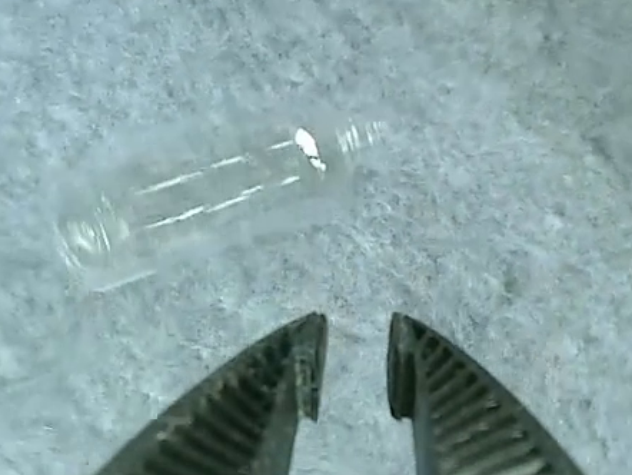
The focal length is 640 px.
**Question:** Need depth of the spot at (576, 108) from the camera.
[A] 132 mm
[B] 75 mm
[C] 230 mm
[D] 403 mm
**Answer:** [C] 230 mm

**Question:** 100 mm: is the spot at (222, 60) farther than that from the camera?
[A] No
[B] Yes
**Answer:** [B] Yes

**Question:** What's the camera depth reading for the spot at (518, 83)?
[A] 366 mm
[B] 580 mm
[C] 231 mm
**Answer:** [C] 231 mm

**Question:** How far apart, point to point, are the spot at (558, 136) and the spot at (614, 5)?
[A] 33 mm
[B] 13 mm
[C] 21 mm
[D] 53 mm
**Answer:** [D] 53 mm

